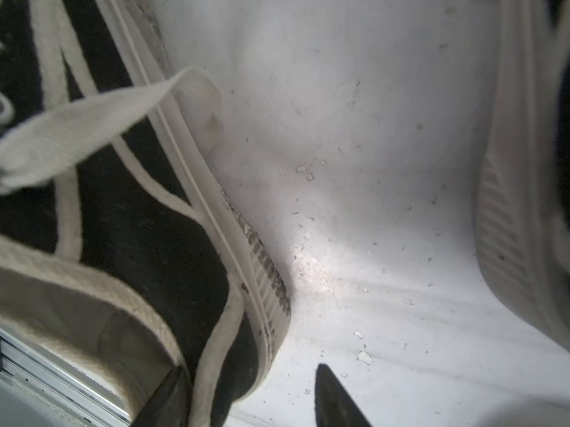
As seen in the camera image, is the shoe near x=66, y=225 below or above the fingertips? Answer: Above.
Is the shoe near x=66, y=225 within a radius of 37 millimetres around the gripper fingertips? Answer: No.
